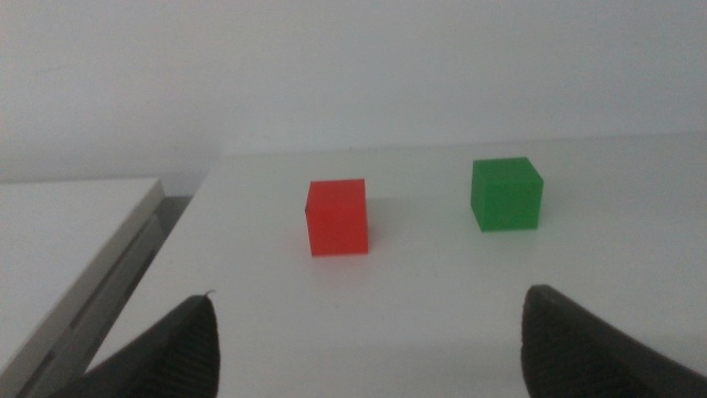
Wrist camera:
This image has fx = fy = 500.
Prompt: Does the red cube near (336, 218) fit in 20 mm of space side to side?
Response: no

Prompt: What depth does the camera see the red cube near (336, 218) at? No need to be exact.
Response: The camera is 42 cm from the red cube near (336, 218).

